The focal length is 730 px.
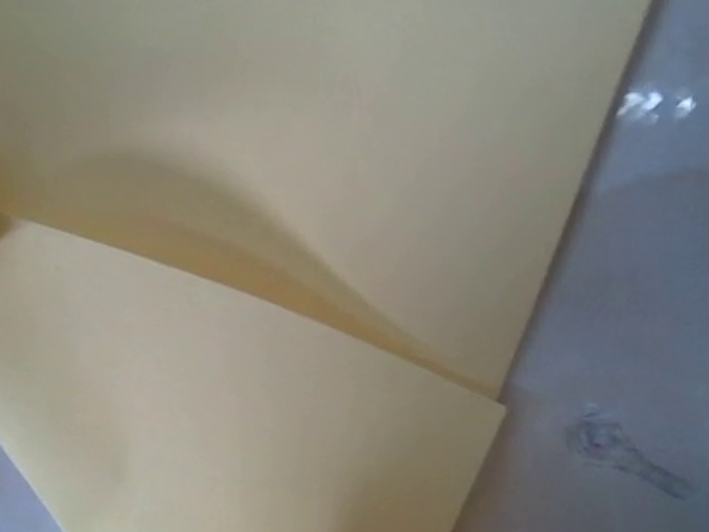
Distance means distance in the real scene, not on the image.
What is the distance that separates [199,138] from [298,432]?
0.134 ft

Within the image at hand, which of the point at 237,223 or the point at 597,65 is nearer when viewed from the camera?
the point at 597,65

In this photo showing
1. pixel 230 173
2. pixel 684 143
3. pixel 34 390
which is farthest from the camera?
pixel 34 390

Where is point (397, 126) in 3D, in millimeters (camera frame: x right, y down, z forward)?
(5, -15, 83)

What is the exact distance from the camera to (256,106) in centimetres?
9.0

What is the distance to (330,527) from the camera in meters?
0.10

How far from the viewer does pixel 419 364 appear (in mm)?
88

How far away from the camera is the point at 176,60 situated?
0.09 metres

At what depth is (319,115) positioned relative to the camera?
8.6cm

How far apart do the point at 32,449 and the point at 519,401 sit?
0.09m

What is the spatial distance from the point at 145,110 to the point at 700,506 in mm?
81

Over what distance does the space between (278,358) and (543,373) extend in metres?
0.03

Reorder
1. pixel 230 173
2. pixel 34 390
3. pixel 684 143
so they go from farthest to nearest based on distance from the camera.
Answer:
1. pixel 34 390
2. pixel 230 173
3. pixel 684 143

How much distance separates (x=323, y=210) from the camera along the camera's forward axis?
89 millimetres

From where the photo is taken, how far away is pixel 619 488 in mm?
80

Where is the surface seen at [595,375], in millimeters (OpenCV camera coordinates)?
(26, 12, 79)

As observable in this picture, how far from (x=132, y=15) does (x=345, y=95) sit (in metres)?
0.03

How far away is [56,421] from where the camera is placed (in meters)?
0.12

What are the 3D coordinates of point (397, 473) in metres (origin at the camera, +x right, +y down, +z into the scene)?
(0.005, 0.026, 0.092)

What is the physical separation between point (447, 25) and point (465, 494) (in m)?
0.05

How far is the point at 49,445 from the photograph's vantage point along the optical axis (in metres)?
0.12

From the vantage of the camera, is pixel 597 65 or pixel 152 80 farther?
pixel 152 80
